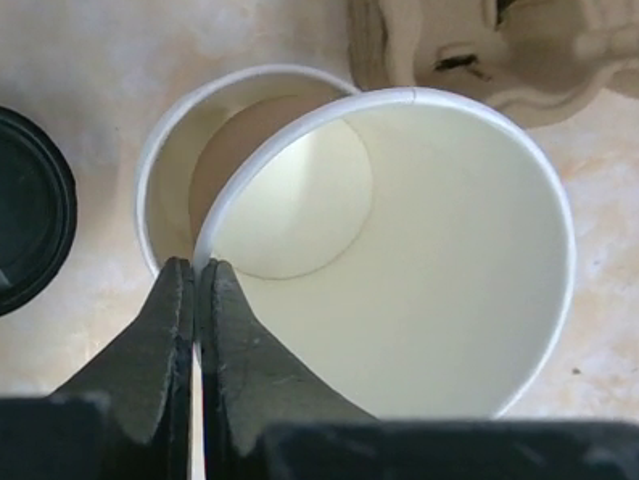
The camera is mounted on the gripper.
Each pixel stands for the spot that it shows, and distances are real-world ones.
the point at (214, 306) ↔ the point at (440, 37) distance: 25 cm.
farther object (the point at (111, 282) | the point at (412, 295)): The point at (111, 282).
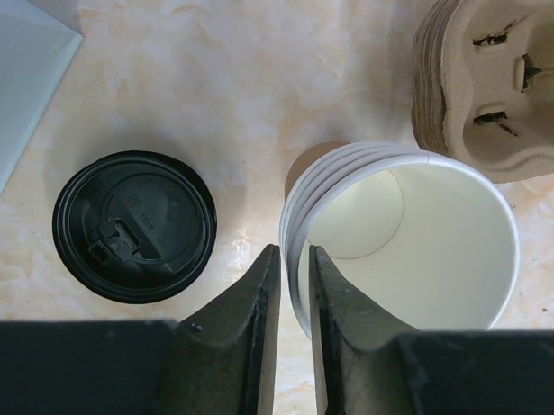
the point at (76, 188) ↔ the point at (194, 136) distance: 8 cm.
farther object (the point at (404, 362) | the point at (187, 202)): The point at (187, 202).
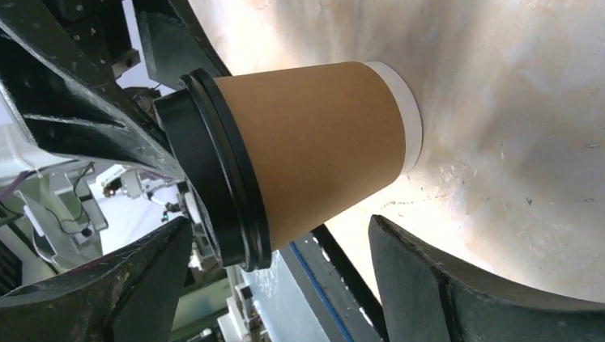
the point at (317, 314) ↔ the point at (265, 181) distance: 31 cm.
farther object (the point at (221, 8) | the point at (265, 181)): The point at (221, 8).
